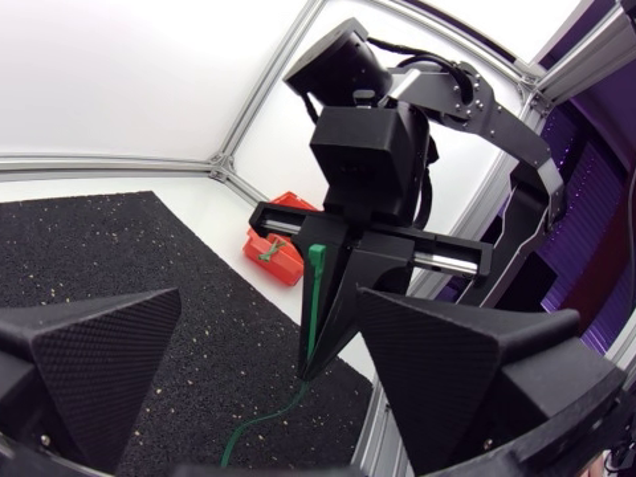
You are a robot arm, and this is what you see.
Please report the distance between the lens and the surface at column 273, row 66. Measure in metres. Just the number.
0.806
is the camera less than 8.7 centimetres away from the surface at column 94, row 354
yes
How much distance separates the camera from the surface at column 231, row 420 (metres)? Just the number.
0.279
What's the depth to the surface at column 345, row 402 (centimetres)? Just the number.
41.0
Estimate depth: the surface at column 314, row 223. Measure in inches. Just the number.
7.2
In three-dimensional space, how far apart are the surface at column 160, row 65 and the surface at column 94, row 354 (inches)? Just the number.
26.2
